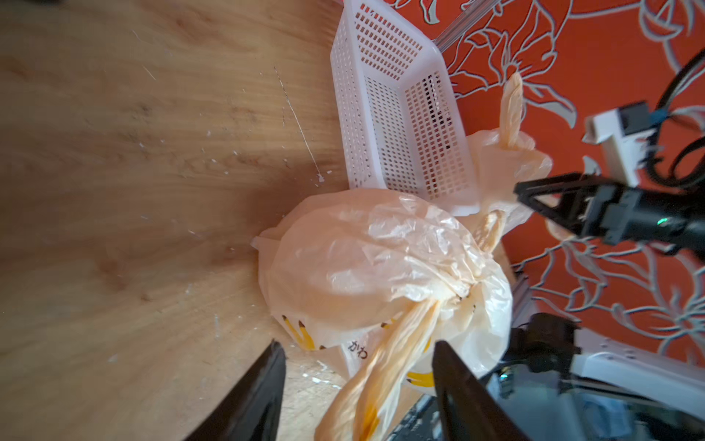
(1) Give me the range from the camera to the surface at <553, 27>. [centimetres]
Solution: approximately 62.3 centimetres
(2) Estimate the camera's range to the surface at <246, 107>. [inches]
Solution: approximately 12.9 inches
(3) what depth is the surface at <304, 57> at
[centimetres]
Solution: approximately 41.6 centimetres
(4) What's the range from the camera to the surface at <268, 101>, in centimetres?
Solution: approximately 35.0 centimetres
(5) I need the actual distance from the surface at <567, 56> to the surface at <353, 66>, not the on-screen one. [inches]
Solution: approximately 24.6 inches
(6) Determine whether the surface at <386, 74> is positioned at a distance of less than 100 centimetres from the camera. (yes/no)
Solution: yes
